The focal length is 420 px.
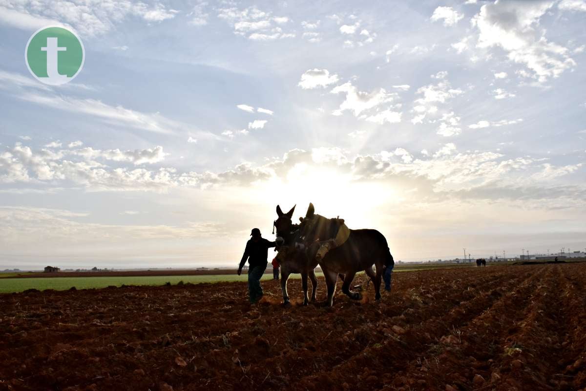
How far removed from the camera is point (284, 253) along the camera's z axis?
476 inches

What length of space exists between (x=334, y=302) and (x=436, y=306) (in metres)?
3.11

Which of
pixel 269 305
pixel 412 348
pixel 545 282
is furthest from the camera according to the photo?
pixel 545 282

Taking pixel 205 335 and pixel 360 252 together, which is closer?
pixel 205 335

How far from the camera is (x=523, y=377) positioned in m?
5.70

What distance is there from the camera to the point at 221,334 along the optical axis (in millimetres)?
8258

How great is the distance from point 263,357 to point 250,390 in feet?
4.37

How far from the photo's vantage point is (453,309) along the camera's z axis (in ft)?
39.7

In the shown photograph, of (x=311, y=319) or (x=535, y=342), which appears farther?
(x=311, y=319)

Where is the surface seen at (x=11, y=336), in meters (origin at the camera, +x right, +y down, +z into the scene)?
(-5.43, 2.71, 8.07)

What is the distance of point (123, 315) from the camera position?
1113 cm

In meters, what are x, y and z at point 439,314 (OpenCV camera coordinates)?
(3.98, 3.21, 11.34)

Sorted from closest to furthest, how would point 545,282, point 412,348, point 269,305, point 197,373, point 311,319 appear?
point 197,373
point 412,348
point 311,319
point 269,305
point 545,282

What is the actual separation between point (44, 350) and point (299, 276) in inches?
1511

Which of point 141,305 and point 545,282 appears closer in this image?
point 141,305

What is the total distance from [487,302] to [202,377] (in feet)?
37.3

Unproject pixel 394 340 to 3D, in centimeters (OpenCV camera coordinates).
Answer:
(186, 265, 766)

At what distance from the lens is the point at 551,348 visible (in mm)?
7852

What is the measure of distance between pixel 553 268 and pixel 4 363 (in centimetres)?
6419

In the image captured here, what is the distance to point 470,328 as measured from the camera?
30.6 feet

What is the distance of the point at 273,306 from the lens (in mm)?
12477

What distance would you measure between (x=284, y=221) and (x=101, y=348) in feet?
20.4

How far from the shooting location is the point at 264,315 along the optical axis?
10.6 metres
